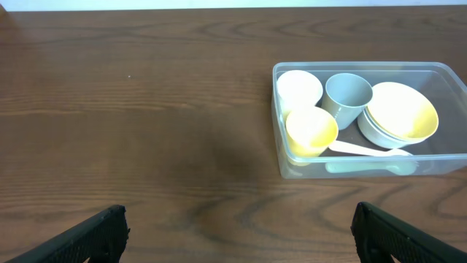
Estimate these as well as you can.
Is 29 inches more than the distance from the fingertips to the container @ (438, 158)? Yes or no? Yes
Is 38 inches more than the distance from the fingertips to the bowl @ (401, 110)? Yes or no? Yes
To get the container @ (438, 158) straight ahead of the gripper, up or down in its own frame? Down
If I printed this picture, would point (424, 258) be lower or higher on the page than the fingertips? Lower
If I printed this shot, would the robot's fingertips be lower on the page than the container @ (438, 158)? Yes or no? Yes
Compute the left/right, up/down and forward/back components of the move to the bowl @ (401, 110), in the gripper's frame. 11.8 inches to the right; 3.1 inches down; 12.8 inches forward
